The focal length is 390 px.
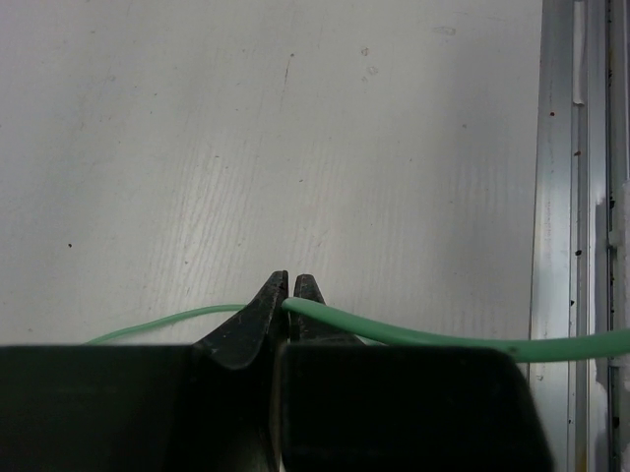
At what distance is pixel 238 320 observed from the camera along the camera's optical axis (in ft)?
0.317

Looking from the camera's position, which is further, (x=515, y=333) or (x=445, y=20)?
(x=445, y=20)

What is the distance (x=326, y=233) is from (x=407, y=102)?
0.096 m

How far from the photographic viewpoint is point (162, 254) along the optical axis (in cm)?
24.1

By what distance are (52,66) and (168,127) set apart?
11.6 centimetres

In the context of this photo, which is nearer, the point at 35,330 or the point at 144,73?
the point at 35,330

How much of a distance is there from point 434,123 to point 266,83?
11.2 centimetres

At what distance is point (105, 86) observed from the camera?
277mm

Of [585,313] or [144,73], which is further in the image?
[144,73]

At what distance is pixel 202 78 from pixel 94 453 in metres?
0.274

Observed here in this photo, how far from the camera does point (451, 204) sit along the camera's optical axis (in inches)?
8.69

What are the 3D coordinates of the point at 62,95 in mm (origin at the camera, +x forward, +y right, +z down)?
(281, -180, -106)

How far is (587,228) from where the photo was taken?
0.686 ft

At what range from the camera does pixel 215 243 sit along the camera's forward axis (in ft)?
0.778

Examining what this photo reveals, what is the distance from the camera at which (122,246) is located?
246mm

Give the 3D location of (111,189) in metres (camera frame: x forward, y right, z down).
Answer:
(0.257, -0.131, -0.034)

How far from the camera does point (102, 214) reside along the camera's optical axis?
0.832 ft
